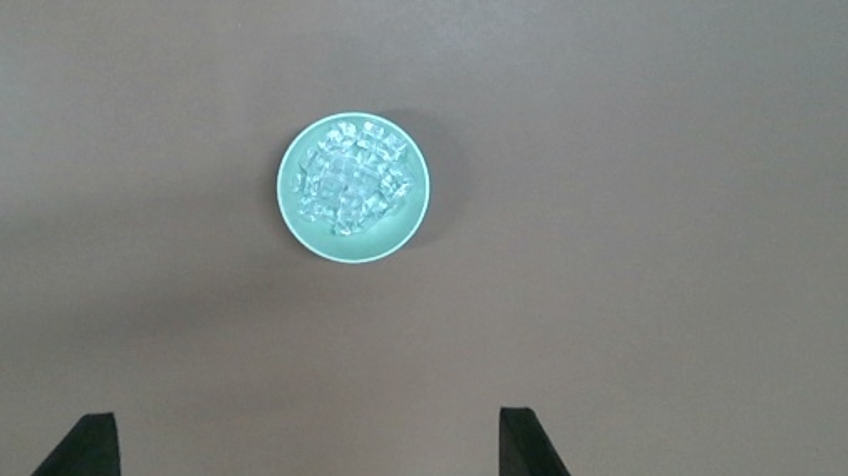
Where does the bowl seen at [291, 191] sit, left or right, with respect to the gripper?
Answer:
left
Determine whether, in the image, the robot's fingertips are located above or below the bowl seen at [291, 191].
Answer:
below
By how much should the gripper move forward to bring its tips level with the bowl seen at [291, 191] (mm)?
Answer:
432
